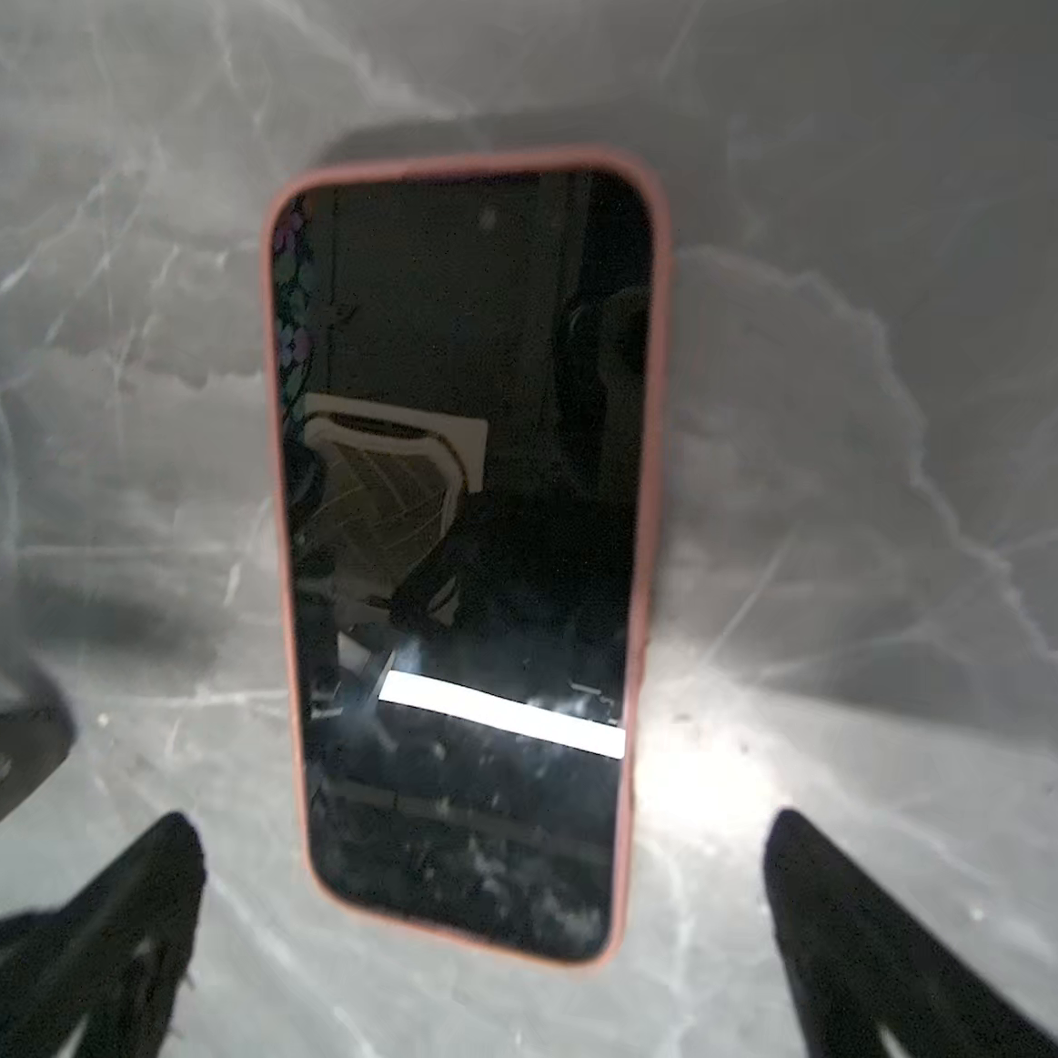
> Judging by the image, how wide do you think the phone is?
7.7 cm
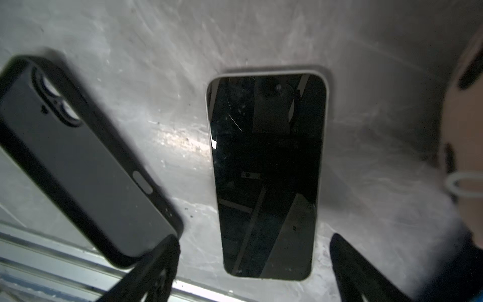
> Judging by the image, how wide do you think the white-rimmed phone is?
7.2 cm
